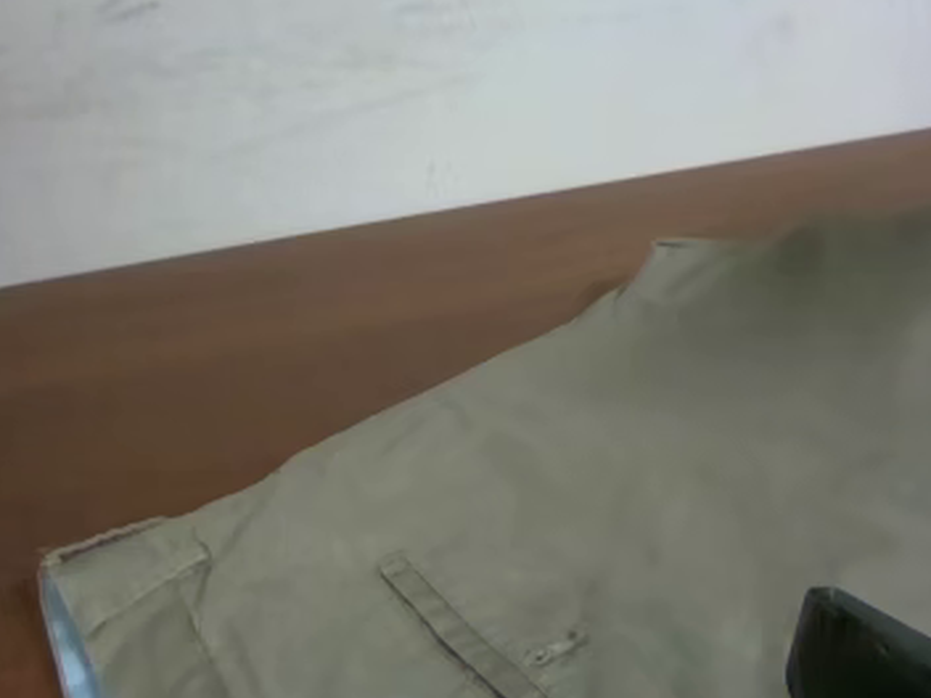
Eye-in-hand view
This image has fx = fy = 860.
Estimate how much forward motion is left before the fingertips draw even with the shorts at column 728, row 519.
Around 20.3cm
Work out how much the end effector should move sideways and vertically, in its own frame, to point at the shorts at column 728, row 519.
13.7cm right, then 14.2cm down
